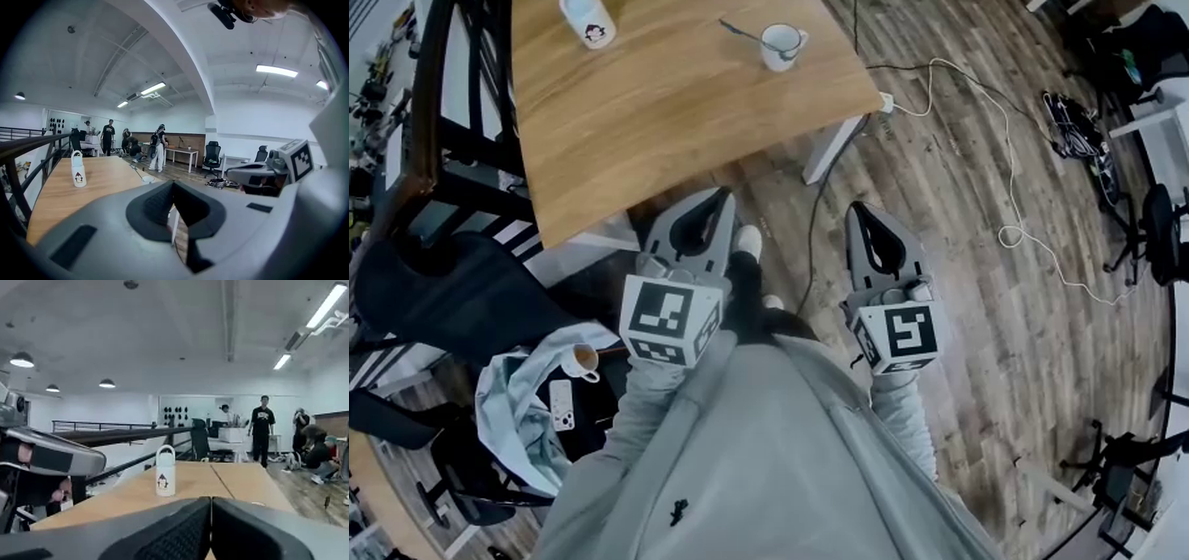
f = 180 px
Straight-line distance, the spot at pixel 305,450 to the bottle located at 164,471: 430 centimetres.
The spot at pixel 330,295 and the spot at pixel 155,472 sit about 296 centimetres from each other.
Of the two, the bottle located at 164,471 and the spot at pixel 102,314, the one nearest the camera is the bottle located at 164,471.
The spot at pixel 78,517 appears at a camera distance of 57 centimetres.
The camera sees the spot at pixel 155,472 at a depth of 116 centimetres.
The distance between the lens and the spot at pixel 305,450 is 362 centimetres.
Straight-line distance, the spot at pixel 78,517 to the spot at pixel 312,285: 377 centimetres.
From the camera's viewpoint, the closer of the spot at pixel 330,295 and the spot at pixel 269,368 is the spot at pixel 330,295.
